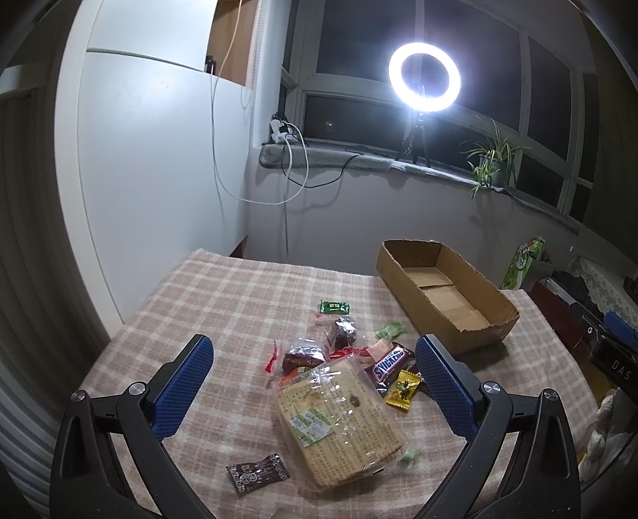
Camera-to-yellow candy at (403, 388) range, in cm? The depth is 24.0 centimetres.
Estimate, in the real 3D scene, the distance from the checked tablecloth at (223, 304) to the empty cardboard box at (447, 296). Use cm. Roughly 39.8 centimetres in a straight line.
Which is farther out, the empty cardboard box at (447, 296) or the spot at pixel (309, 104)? the spot at pixel (309, 104)
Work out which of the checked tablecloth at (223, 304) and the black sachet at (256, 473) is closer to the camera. the black sachet
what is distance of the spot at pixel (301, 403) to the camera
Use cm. 18.9 centimetres from the camera.
